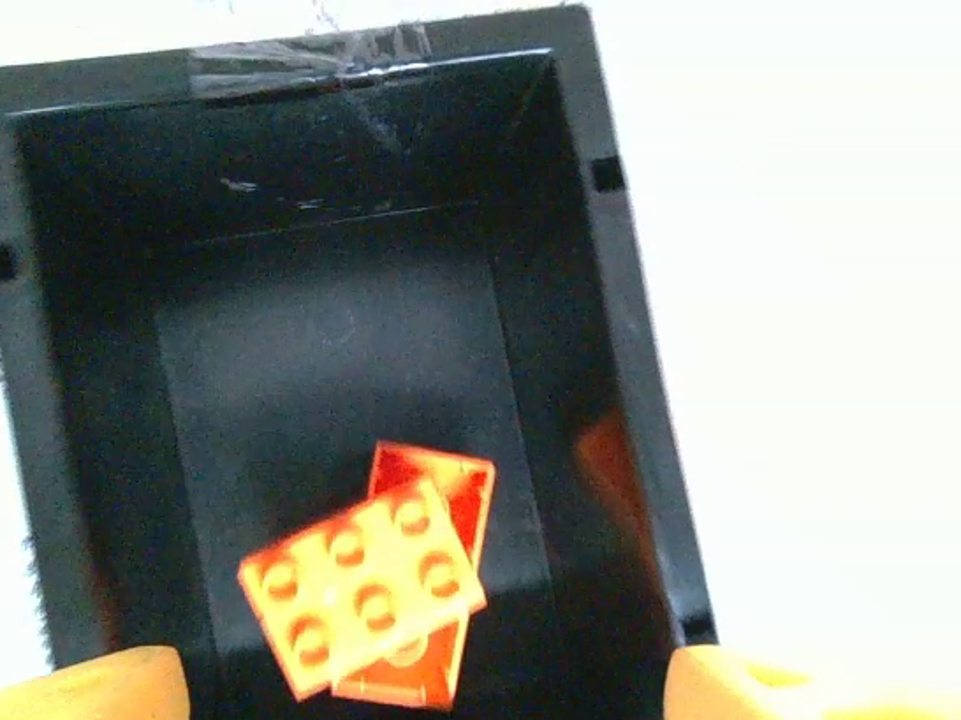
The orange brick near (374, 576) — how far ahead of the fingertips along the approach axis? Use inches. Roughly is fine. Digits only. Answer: 2
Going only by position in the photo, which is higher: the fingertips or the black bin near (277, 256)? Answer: the black bin near (277, 256)
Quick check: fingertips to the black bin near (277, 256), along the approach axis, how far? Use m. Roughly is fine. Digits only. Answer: 0.13
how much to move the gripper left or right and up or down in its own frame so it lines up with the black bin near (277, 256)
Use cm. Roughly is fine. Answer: left 5, up 3
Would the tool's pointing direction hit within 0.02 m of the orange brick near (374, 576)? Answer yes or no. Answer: no
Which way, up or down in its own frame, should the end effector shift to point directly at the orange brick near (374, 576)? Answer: down
